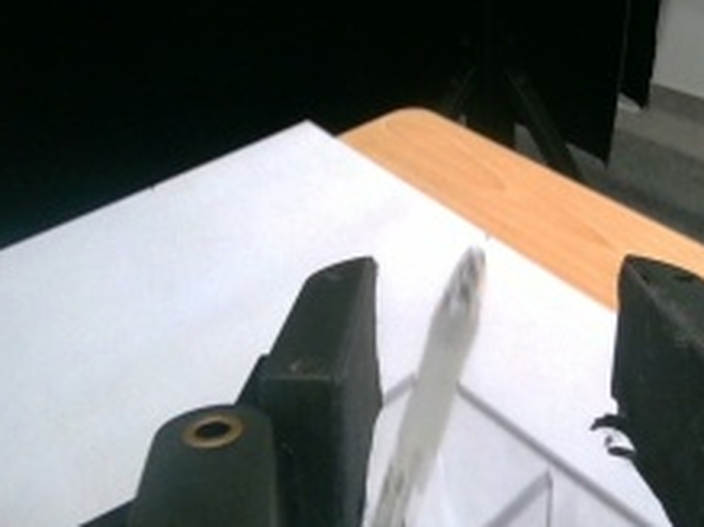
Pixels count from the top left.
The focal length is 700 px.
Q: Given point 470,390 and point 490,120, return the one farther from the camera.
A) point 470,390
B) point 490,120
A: B)
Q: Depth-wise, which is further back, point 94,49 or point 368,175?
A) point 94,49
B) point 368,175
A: A)
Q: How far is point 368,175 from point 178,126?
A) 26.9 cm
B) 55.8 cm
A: B)
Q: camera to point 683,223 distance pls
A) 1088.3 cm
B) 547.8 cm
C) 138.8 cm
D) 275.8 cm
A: C)
